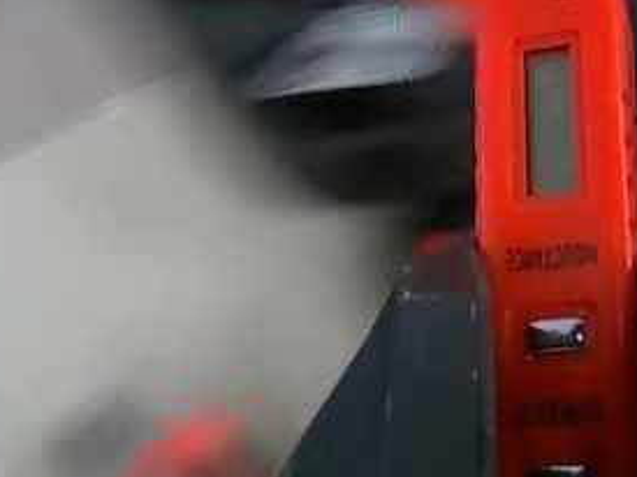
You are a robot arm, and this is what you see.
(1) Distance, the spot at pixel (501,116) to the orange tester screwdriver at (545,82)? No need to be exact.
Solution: Approx. 6 millimetres.
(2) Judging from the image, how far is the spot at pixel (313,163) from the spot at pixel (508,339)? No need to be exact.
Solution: Approx. 136 millimetres.
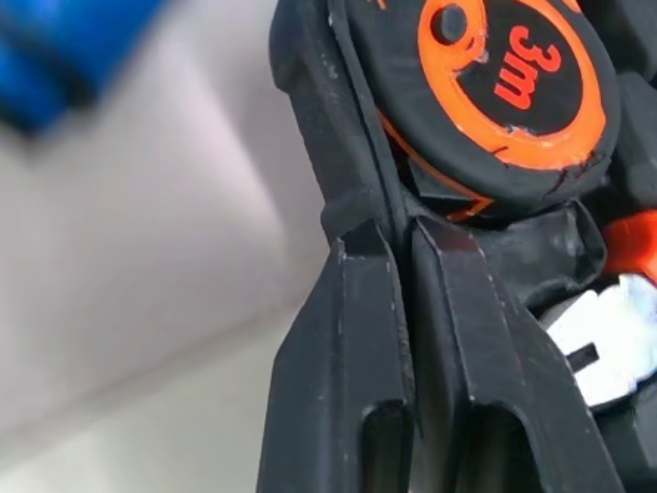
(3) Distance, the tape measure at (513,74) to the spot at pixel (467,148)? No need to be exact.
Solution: Approx. 20 millimetres.
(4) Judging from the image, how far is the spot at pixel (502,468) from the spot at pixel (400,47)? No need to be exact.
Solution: Approx. 73 millimetres.
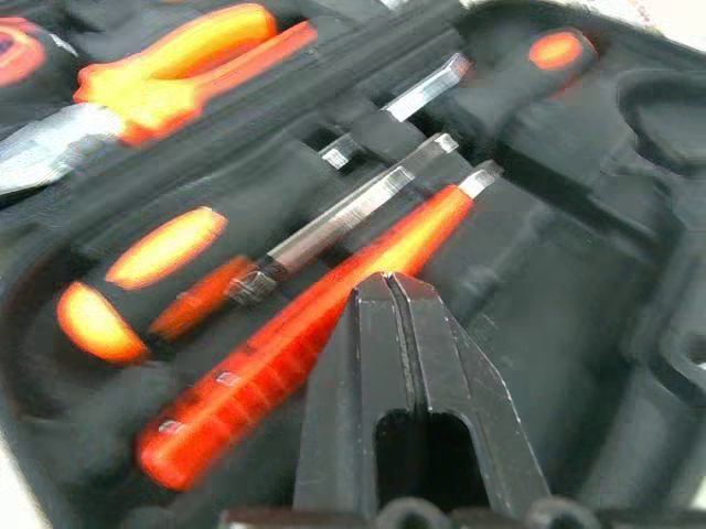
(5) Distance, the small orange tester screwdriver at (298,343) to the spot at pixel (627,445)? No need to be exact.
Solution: Approx. 72 millimetres.
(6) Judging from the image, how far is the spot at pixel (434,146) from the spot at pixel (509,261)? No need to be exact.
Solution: Approx. 49 millimetres.
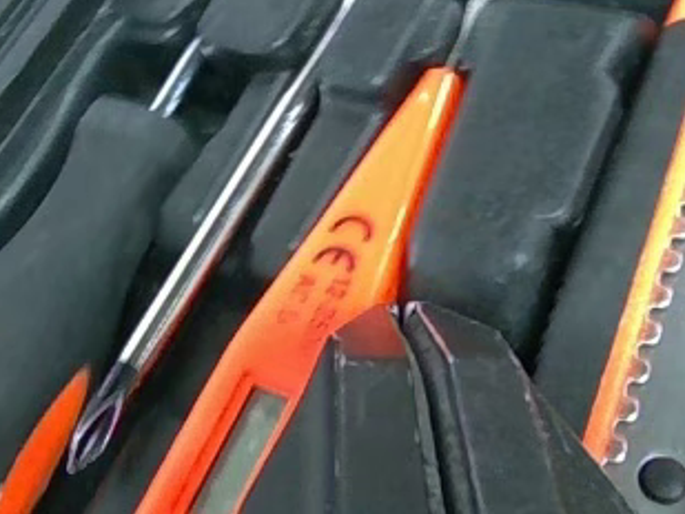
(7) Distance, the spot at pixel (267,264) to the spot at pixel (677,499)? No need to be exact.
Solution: Approx. 58 millimetres.
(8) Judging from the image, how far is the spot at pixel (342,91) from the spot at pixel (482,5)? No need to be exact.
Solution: Approx. 25 millimetres.
